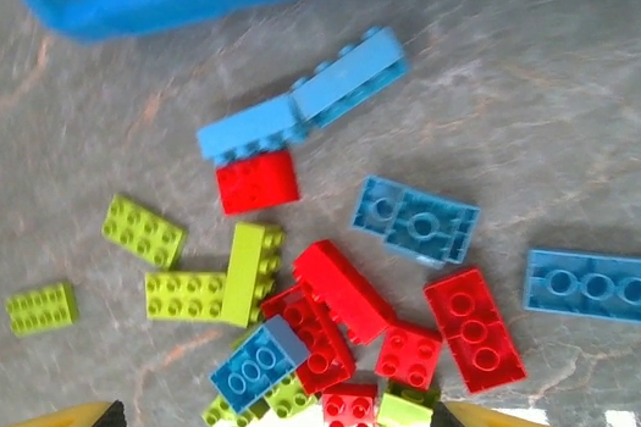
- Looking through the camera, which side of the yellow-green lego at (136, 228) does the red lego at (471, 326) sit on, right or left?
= right
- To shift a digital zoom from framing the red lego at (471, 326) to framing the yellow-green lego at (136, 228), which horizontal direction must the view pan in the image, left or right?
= left
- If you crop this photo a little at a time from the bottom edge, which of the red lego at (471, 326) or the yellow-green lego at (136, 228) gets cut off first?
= the red lego
